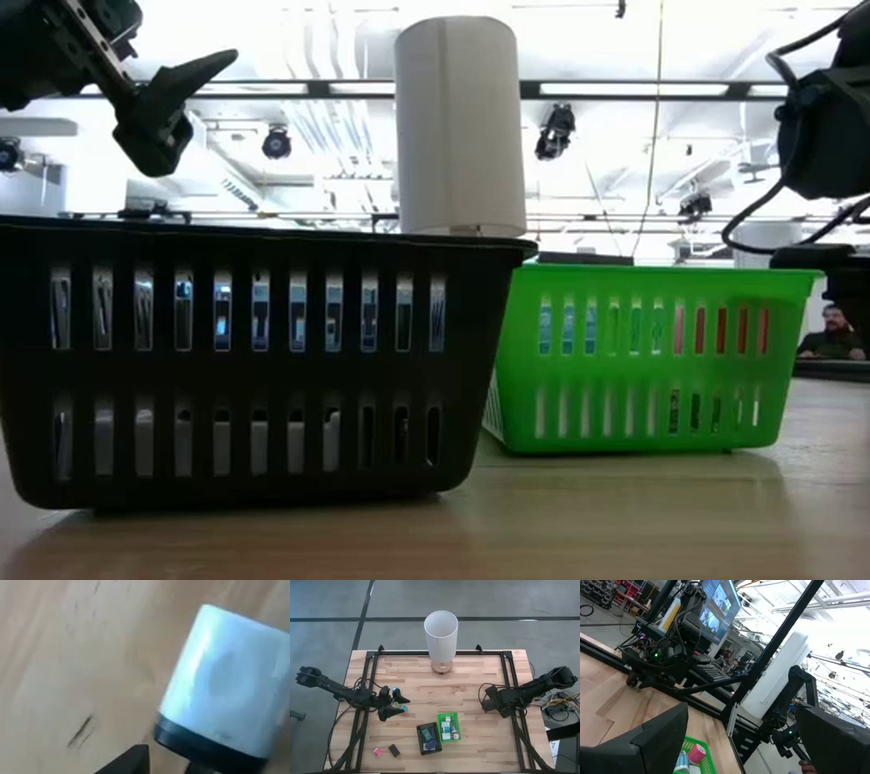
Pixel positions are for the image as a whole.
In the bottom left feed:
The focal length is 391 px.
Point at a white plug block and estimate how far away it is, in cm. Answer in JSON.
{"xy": [232, 707], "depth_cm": 8.9}
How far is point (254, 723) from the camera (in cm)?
8.9
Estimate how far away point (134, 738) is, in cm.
12.1
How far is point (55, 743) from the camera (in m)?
0.125
